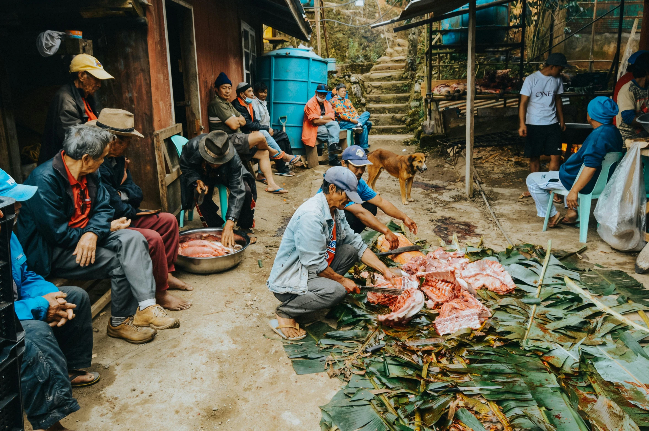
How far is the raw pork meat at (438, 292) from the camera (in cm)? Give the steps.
Endpoints: (420, 289), (461, 289)
Actual span ≈ 34.2 cm
Span in pixels = 461 - 420 = 41 px
Focal length ≈ 460 px
Distance from the camera = focal length × actual span / span in pixels = 460 × 34.2 / 41 = 383.7 cm
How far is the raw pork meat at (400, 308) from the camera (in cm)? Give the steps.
Endpoints: (386, 325), (421, 291)
Actual span ≈ 37.0 cm
Span in pixels = √((421 - 386)² + (325 - 291)²) = 49 px
Distance from the camera = focal length × actual span / span in pixels = 460 × 37.0 / 49 = 347.3 cm
